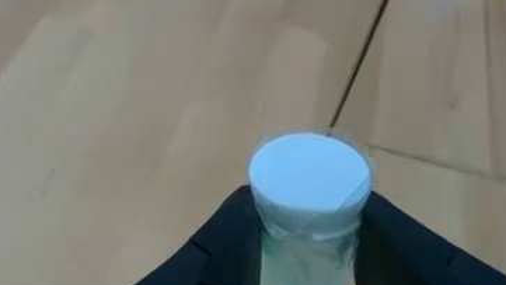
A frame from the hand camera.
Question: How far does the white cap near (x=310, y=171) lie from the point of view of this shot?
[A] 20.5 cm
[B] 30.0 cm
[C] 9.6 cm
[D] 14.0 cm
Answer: C

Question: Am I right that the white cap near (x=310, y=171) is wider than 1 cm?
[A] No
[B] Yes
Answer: B

